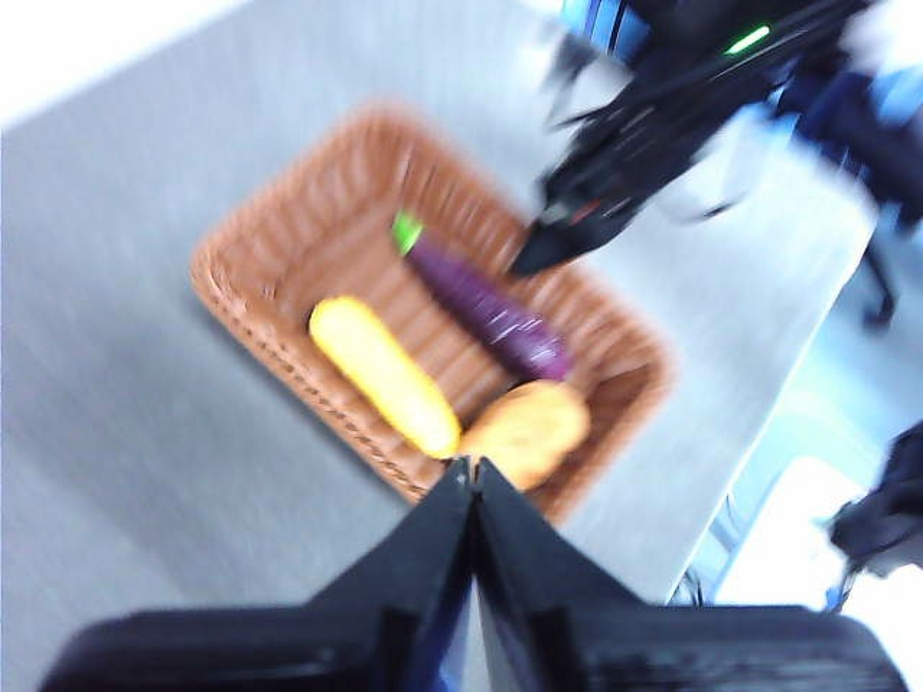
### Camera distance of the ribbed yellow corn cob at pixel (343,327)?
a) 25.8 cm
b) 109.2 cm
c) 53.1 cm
c) 53.1 cm

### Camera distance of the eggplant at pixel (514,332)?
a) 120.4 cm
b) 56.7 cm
b) 56.7 cm

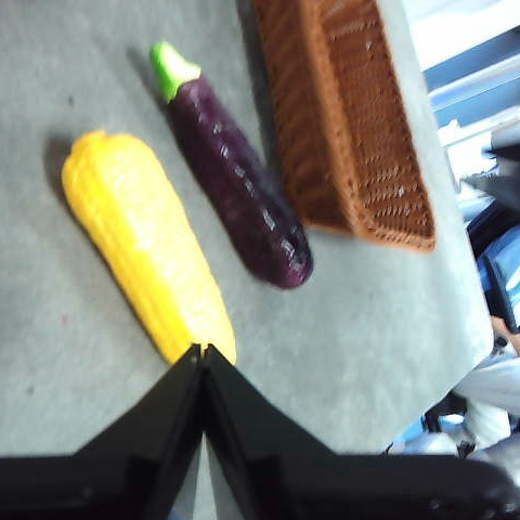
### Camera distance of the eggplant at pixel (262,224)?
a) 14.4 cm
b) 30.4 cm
b) 30.4 cm

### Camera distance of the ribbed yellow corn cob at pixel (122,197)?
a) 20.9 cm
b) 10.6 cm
a) 20.9 cm

